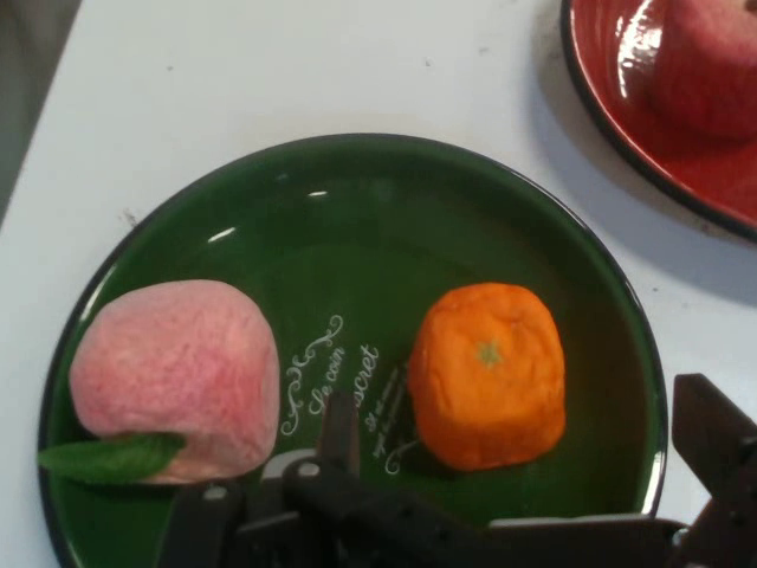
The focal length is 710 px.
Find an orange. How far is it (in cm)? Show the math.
Pixel: (487, 374)
Opposite edges: (470, 285), (503, 466)
Apparent size = sqrt((503 - 470)**2 + (466 - 285)**2) = 184 px
True size ~ 6.5 cm
Depth = focal length * true size / apparent size = 710 * 6.5 / 184 = 25.1 cm
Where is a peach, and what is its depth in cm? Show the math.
Pixel: (178, 376)
Opposite edges: (71, 396), (278, 370)
Apparent size = sqrt((278 - 71)**2 + (396 - 370)**2) = 209 px
True size ~ 6.9 cm
Depth = focal length * true size / apparent size = 710 * 6.9 / 209 = 23.4 cm
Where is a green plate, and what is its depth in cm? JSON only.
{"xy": [355, 201], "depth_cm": 31.3}
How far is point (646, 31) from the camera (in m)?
0.350
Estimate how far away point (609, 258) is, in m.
0.272
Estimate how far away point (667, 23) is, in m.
0.303
